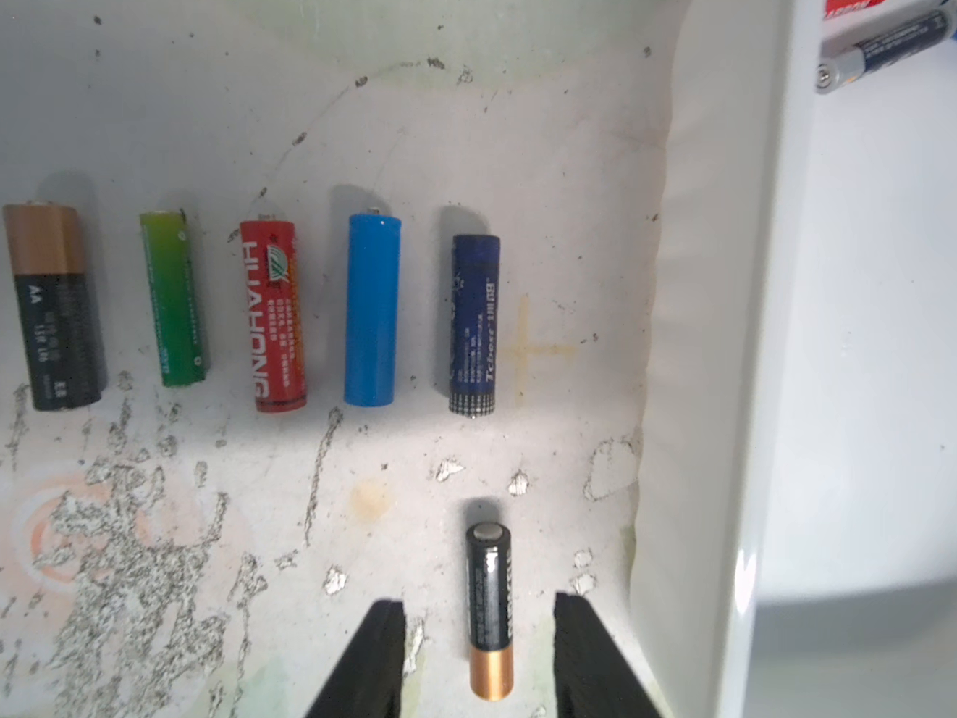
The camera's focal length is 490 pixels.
The lateral shift required before the jaws line up with the black-and-gold battery at 489,564 is 0.3 cm to the right.
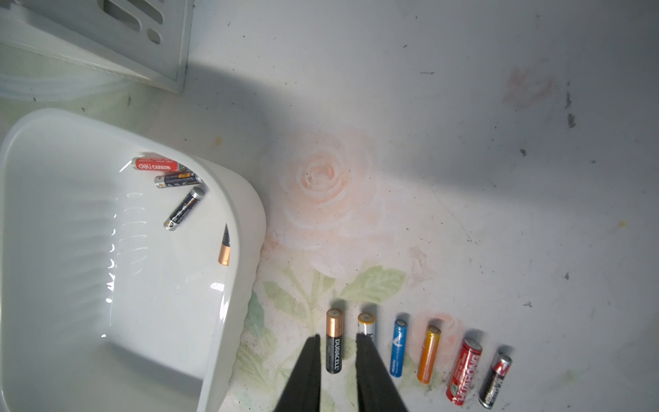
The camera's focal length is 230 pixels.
The lateral shift required before the jaws line up with the white storage box at 89,267 is 21.3 cm to the left.
